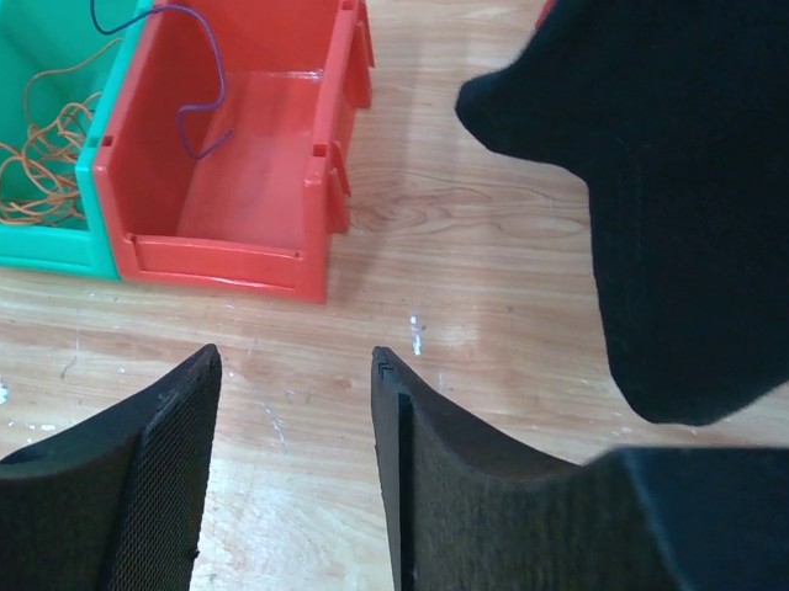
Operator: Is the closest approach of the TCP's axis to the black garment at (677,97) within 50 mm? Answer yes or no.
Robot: no
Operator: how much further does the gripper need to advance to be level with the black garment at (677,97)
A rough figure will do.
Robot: 8 mm
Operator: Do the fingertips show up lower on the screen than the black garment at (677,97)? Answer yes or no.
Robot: yes
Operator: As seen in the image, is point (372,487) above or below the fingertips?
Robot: below
